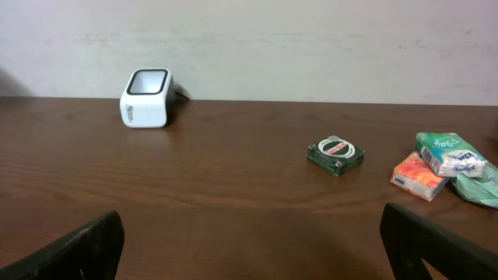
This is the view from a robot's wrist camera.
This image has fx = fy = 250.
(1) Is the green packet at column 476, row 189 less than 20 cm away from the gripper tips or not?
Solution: No
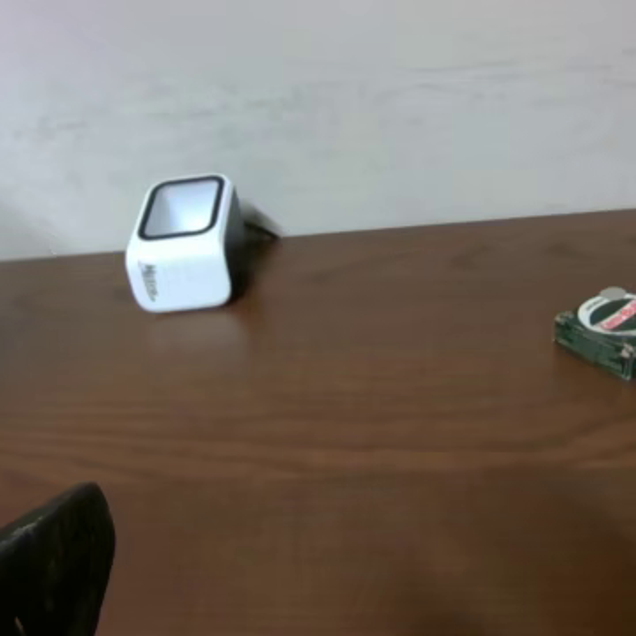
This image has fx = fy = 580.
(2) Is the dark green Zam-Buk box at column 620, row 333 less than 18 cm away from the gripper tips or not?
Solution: No
